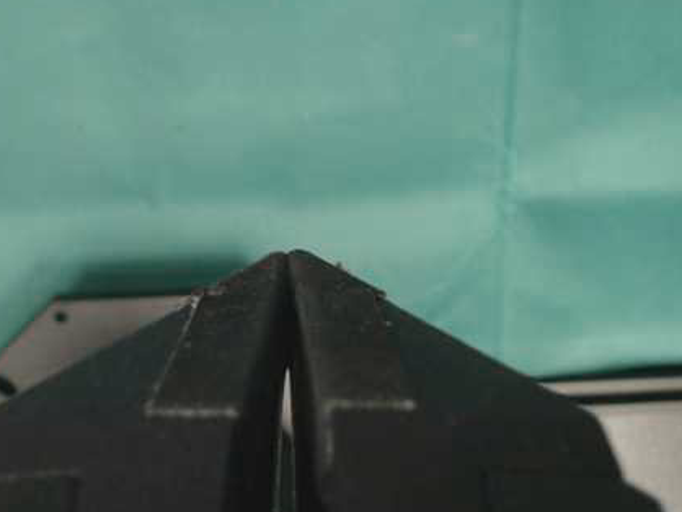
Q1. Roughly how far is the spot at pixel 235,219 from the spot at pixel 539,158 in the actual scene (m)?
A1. 0.120 m

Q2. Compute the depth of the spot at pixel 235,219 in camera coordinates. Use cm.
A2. 40.8 cm, roughly.

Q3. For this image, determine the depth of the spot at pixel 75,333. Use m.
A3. 0.406 m, roughly.

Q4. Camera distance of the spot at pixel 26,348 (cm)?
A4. Maybe 40.6 cm.

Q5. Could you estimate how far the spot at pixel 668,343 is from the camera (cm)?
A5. Maybe 45.8 cm.

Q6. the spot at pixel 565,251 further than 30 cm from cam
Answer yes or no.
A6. yes

